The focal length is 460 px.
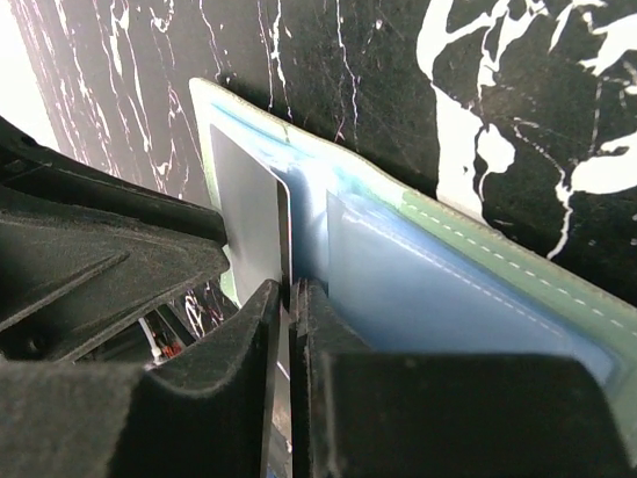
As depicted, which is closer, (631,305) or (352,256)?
(631,305)

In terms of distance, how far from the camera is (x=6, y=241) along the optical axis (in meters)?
0.14

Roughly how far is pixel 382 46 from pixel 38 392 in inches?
3.47

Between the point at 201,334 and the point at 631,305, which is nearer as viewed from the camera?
the point at 631,305

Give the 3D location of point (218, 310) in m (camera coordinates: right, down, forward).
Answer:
(-0.057, 0.040, 0.258)

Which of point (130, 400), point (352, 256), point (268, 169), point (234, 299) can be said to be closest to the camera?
point (130, 400)

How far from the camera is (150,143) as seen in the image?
9.74 inches

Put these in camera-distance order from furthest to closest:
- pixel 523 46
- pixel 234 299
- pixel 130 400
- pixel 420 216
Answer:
pixel 234 299 > pixel 420 216 > pixel 523 46 > pixel 130 400

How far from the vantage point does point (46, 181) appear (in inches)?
6.37

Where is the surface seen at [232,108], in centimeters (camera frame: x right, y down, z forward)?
(-2.8, -4.3, 15.0)

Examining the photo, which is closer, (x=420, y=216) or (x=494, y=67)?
(x=494, y=67)

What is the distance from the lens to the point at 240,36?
13.7 centimetres

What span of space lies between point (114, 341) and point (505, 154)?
371mm

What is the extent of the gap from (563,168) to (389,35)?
44 mm

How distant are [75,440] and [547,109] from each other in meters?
0.08

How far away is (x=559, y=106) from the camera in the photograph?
0.07 metres

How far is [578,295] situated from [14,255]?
0.513ft

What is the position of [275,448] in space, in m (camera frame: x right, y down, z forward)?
(-0.026, 0.128, 0.278)

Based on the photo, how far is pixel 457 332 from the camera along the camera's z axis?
0.350 feet

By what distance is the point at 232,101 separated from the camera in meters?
0.15

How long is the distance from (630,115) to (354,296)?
0.08 meters

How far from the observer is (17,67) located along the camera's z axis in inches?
20.44

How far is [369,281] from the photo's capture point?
12.4 centimetres
